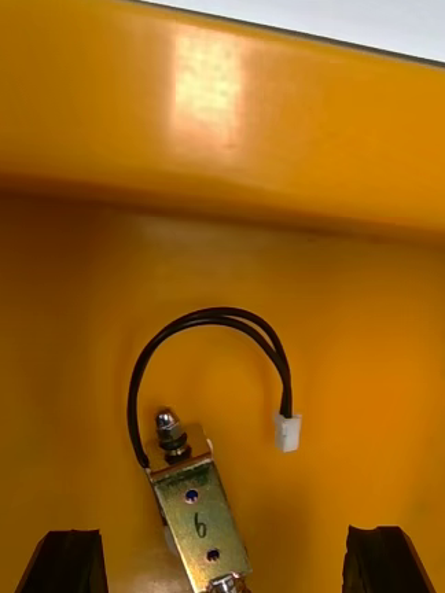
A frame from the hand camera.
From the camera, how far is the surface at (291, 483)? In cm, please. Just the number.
13.3
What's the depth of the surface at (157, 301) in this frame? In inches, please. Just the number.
4.6
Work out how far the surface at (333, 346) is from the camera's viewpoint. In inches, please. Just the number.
5.0
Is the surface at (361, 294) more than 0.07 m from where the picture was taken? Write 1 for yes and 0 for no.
1
